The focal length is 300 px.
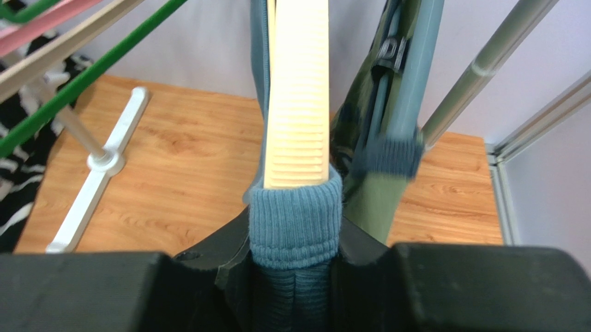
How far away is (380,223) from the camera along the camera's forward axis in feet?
0.431

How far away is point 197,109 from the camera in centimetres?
67.3

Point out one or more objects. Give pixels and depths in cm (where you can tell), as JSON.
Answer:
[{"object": "green hanger", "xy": [90, 76]}, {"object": "ribbed blue strap", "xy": [295, 222], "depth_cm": 8.0}]

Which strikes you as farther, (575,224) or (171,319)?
(575,224)

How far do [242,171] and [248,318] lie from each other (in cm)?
53.0

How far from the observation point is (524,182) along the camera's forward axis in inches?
24.82

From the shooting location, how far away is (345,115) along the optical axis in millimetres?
432

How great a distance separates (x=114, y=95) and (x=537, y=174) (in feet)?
3.046

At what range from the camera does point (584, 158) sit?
0.508 metres

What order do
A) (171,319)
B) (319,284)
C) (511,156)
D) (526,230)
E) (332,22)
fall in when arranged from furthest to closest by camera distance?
(511,156)
(526,230)
(332,22)
(319,284)
(171,319)

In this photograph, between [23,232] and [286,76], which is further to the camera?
[23,232]

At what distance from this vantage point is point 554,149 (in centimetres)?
57.0

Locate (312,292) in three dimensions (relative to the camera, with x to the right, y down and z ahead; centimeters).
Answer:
(0.6, 3.5, 8.2)

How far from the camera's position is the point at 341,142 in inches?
17.58

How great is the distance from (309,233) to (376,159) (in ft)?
0.190

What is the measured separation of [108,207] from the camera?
1.804ft

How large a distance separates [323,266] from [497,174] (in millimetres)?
750

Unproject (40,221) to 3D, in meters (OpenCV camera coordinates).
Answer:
(-0.451, 0.102, 0.529)
